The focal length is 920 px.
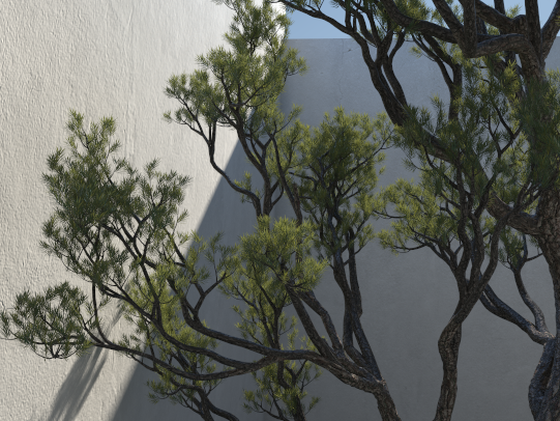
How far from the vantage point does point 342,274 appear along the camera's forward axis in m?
3.52

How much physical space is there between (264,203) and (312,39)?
147 inches

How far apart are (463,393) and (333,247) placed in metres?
2.77

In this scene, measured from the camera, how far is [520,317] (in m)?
3.55

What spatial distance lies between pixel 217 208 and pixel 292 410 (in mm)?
1765

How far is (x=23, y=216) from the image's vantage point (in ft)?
9.41

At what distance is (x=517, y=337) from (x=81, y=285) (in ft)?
11.6

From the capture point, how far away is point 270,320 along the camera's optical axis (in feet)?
11.5

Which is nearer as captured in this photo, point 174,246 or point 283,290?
point 174,246

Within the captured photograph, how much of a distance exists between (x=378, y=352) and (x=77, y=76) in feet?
11.6

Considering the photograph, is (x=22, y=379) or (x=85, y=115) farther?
(x=85, y=115)

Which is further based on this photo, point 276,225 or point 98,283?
point 276,225

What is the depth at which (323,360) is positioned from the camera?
296 centimetres

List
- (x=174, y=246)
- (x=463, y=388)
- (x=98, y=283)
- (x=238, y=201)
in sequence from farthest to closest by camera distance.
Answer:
(x=463, y=388)
(x=238, y=201)
(x=174, y=246)
(x=98, y=283)

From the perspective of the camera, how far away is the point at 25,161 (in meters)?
2.87

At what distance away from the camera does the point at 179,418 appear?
4460mm

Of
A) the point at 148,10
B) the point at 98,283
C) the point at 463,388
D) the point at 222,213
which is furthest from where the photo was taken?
the point at 463,388

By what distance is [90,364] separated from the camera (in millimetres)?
3404

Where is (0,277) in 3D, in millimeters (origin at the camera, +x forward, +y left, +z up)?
(2741, 845, -202)

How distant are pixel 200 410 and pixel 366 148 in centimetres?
126

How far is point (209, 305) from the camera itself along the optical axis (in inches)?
193

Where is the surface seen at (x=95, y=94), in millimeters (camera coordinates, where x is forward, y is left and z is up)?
(3381, 681, 425)

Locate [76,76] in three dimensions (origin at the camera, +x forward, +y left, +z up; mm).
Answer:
(3214, 716, 470)
